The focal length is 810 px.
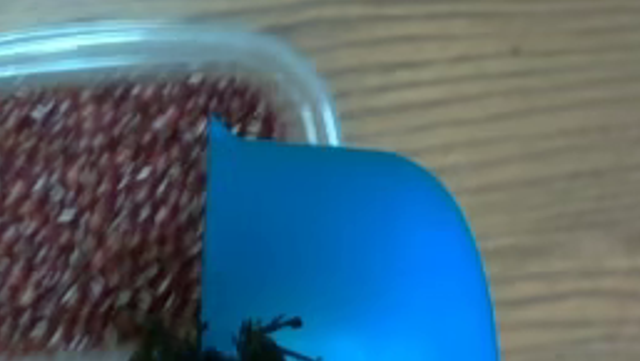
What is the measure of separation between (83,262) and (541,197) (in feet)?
0.696

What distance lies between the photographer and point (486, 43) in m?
0.381

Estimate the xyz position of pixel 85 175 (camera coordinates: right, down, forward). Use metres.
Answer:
(-0.082, -0.002, 0.278)

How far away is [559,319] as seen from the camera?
1.254 ft

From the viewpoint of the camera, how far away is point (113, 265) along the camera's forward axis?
27.9 centimetres

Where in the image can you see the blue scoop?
(357, 319)

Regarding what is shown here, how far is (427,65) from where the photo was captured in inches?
14.62

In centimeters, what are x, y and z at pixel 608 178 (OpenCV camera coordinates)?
(13.3, -0.3, 39.5)

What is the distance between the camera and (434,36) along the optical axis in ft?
1.225

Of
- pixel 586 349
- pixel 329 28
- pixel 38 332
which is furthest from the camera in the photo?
pixel 586 349

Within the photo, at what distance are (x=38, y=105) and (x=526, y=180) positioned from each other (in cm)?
22.1

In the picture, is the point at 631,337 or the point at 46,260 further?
the point at 631,337

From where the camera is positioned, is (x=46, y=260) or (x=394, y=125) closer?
(x=46, y=260)

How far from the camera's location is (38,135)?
274 millimetres

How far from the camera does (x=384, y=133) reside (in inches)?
14.29

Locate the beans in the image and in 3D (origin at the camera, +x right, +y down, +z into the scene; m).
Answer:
(38, 220), at (-0.096, 0.014, 0.272)

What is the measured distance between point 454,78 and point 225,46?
140 mm

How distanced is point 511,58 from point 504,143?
40 millimetres

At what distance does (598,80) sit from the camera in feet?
1.304
